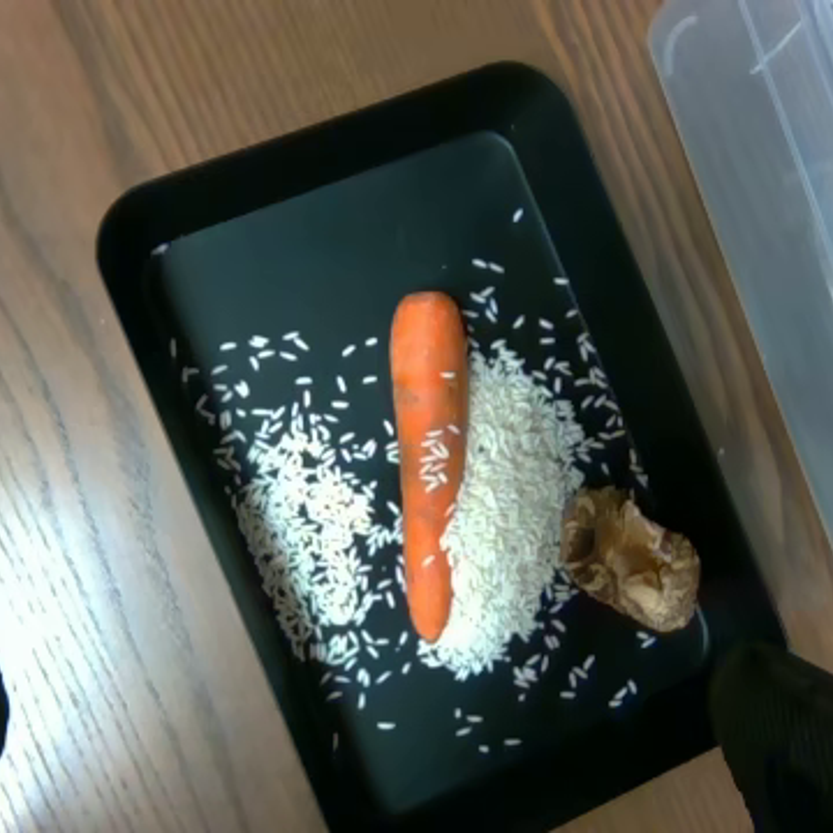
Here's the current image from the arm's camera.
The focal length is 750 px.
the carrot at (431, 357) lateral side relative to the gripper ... right
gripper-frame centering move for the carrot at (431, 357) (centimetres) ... right 2.7, down 3.5
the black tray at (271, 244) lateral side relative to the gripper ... left
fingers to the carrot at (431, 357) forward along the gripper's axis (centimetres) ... 20.0
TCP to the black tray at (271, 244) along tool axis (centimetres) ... 23.7
